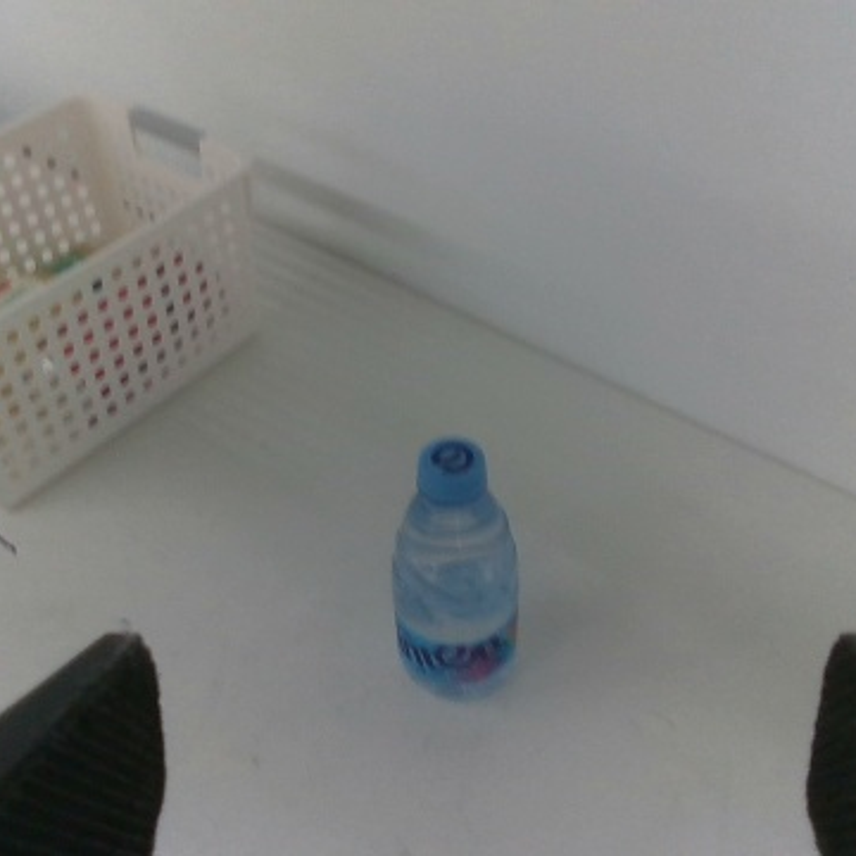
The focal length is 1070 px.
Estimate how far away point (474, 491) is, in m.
0.48
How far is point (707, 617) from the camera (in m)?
0.61
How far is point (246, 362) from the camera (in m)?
0.79
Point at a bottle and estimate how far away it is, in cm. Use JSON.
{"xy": [455, 555], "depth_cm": 50.6}
